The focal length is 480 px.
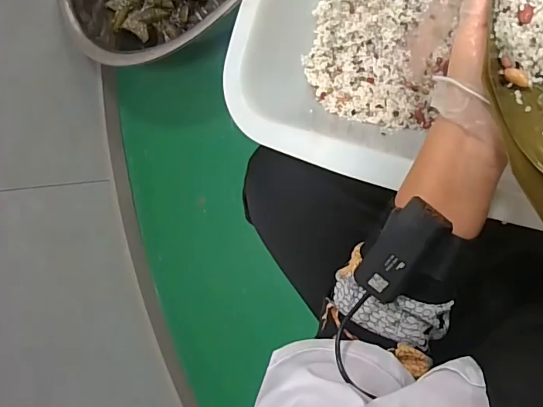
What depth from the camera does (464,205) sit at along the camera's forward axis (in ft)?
0.98

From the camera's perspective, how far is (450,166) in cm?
29.6

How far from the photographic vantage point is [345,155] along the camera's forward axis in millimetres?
380

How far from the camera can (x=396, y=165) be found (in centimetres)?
36.4

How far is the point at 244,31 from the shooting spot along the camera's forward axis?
42.6cm

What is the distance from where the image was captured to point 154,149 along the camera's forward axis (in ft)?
3.85

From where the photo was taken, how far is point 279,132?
1.348 feet
